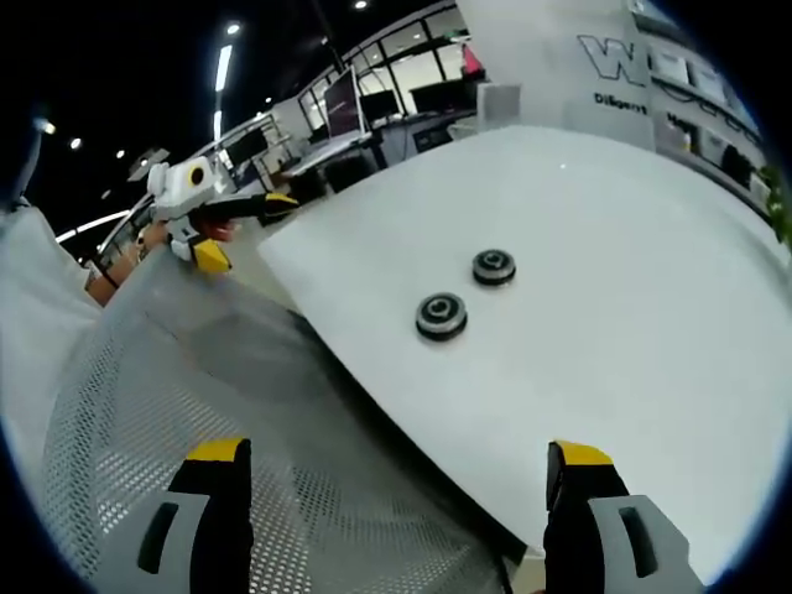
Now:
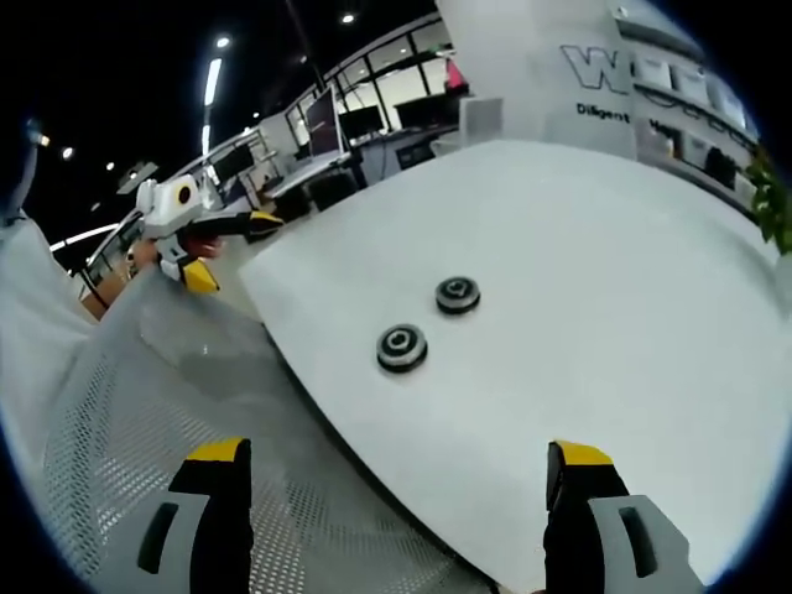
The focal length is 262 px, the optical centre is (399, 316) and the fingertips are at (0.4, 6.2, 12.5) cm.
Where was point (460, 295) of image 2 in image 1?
[497, 266]
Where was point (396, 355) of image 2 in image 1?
[437, 322]
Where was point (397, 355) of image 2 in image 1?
[438, 322]
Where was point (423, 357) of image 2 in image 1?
[463, 327]
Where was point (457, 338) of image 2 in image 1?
[494, 310]
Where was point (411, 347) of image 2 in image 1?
[452, 315]
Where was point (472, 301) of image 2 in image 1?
[508, 273]
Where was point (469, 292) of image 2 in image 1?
[505, 265]
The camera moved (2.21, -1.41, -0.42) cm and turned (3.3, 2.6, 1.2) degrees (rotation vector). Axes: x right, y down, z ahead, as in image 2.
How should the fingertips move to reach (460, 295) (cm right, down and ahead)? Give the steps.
Match in image 1: (497, 266)
Lens distortion: too large to triangulate
Estimated depth ≈ 23.6 cm
Right of the camera ≈ 5.7 cm
Down from the camera ≈ -2.0 cm
Offset = (right, down, depth) - fingertips = (5.7, -2.0, 23.6) - (0.4, 6.2, 12.5) = (5.3, -8.2, 11.1) cm
Is that point where the fingertips would close? no
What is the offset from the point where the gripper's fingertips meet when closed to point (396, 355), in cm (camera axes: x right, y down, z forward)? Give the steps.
Match in image 1: (437, 322)
Lens distortion: small
Without the rotation = (437, 322) rotated by (-3.3, -2.6, -1.2) degrees = (425, 336)
Shift in x = 425 - 396 = 29 px
Pixels from centre = 425 - 399 = 26 px
Depth = (focal length · move right - pixels from centre · move ahead) / shift = (262 · 2.21 - 26 · (-0.42)) / 29 = (579.02 - (-10.92)) / 29 = 589.94 / 29 = 20.3 cm
Right of the camera = (x - centre x) · depth / focal length = (396 - 399) · 20.3 / 262 = -0.2 cm
Down from the camera = (y - centre y) · depth / focal length = (355 - 316) · 20.3 / 262 = 3.0 cm
Offset = (right, down, depth) - fingertips = (-0.2, 3.0, 20.3) - (0.4, 6.2, 12.5) = (-0.6, -3.2, 7.8) cm
Is that point where the fingertips would close? no
